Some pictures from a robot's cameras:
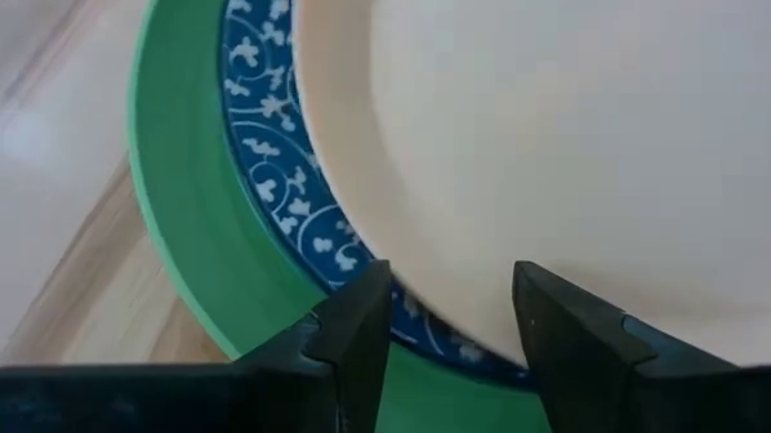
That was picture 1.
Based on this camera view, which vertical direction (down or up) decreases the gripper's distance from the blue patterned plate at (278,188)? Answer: Up
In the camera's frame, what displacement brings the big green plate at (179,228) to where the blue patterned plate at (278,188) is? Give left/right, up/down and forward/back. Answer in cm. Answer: Right by 2.6 centimeters; up by 1.2 centimeters; forward by 0.8 centimeters
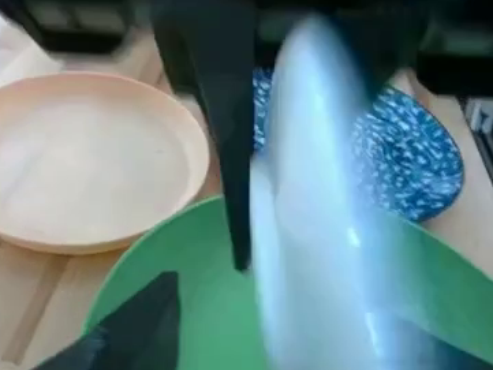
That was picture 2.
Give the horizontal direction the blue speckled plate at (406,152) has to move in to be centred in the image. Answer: Left
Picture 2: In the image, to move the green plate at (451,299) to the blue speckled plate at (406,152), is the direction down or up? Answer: Up
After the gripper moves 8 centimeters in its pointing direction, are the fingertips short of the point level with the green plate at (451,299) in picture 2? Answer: Yes
